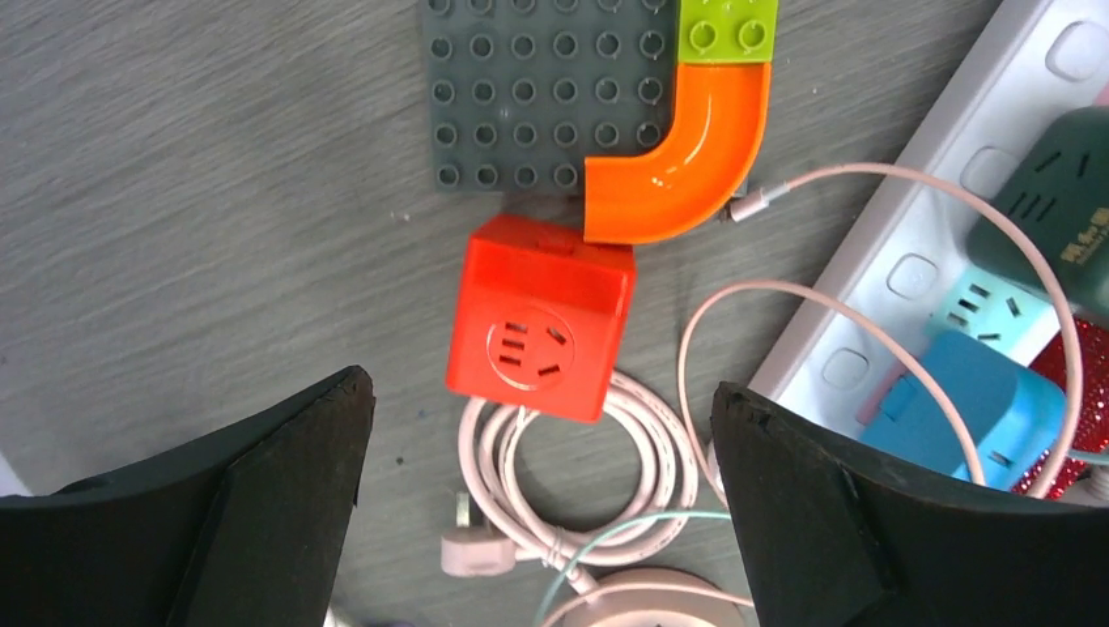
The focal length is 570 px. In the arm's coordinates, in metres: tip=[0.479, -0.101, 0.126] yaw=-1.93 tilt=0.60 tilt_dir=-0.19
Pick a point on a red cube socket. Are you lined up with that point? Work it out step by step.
Red cube socket: at (544, 293)
Where the gripper would land, going straight down: (561, 328)
Error right in the image ≈ -0.005 m
Error up in the image ≈ 0.013 m
Image right, in the arm's axes = (cos(yaw), sin(yaw)) = (cos(-1.93), sin(-1.93)) = (-0.352, -0.936)
Image up, in the arm's axes = (-sin(yaw), cos(yaw)) = (0.936, -0.352)
Move = error right × image right + error up × image up = -0.005 × (-0.352, -0.936) + 0.013 × (0.936, -0.352) = (0.014, 0.000) m
Target = tip + move = (0.479, -0.101) + (0.014, 0.000) = (0.493, -0.101) m
Distance to move = √(0.014² + 0.000²) = 0.014 m
Lined up (within 0.02 m)? 0.014 < 0.02, so yes
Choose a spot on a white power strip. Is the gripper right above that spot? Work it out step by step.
White power strip: at (1029, 77)
Where the gripper would land, going straight down: (561, 328)
Error right in the image ≈ 0.150 m
Error up in the image ≈ 0.083 m
Image right, in the arm's axes = (cos(yaw), sin(yaw)) = (cos(-1.93), sin(-1.93)) = (-0.352, -0.936)
Image up, in the arm's axes = (-sin(yaw), cos(yaw)) = (0.936, -0.352)
Move = error right × image right + error up × image up = 0.150 × (-0.352, -0.936) + 0.083 × (0.936, -0.352) = (0.025, -0.170) m
Target = tip + move = (0.479, -0.101) + (0.025, -0.170) = (0.504, -0.271) m
Distance to move = √(0.025² + (-0.170)²) = 0.172 m
Lined up (within 0.02 m)? 0.172 ≥ 0.02, so no
